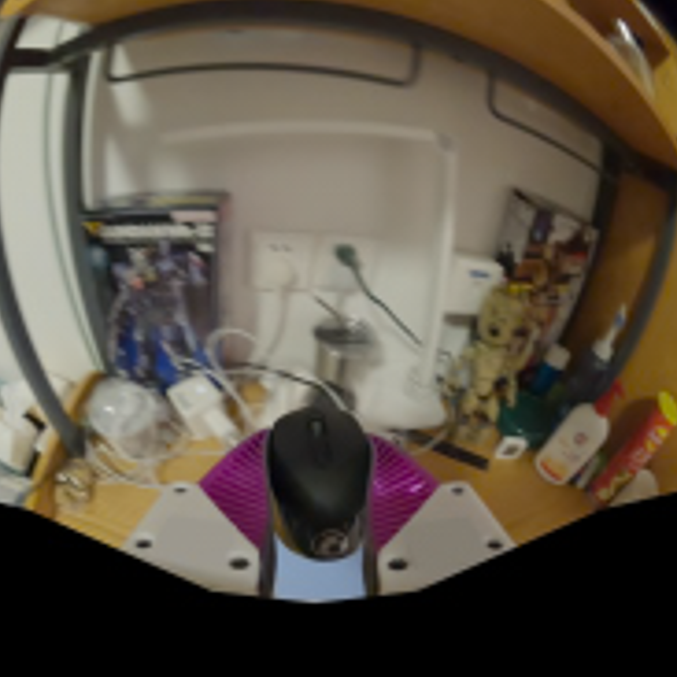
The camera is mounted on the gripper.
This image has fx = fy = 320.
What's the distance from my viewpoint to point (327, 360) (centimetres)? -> I'd say 45.3 cm.
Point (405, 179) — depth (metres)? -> 0.400 m, roughly.
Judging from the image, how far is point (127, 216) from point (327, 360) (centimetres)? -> 32.3 cm or so.
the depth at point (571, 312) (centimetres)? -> Roughly 54.6 cm from the viewpoint.
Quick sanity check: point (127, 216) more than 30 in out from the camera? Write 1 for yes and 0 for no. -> 0
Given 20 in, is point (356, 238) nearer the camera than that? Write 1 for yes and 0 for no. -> 1
